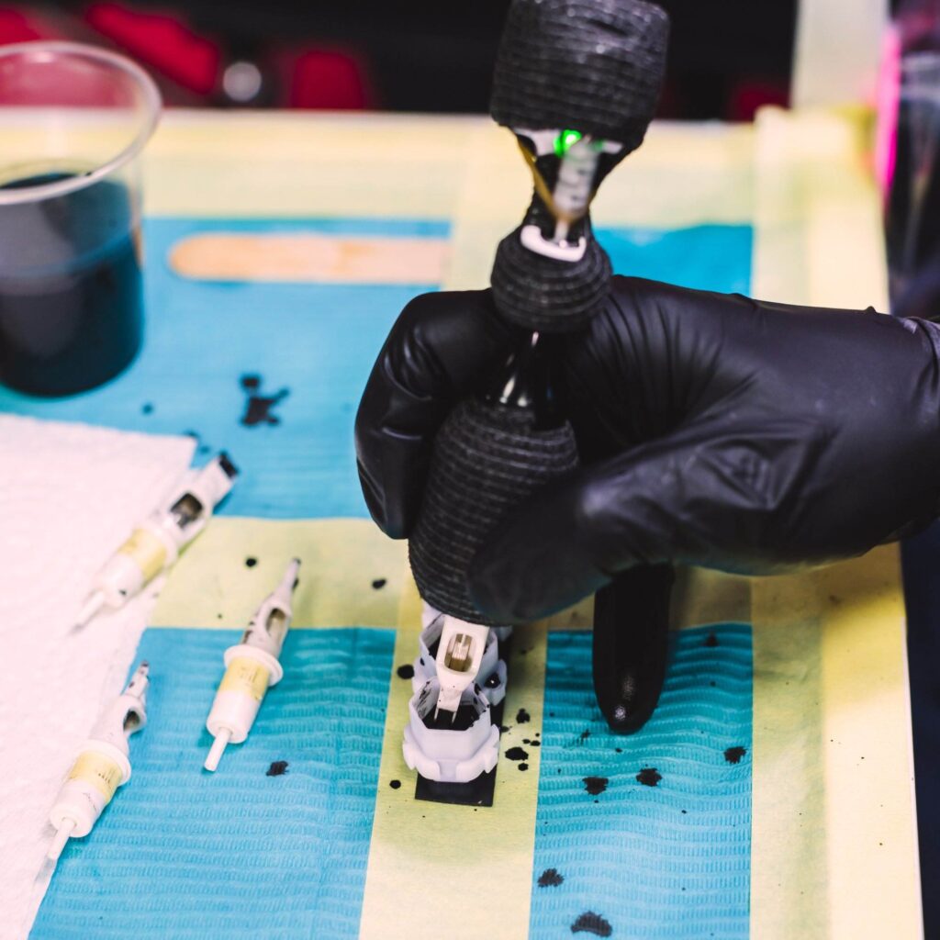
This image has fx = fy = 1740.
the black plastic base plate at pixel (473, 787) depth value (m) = 0.488
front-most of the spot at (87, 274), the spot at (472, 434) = spot at (472, 434)
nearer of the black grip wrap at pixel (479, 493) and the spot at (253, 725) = black grip wrap at pixel (479, 493)
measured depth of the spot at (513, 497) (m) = 0.432
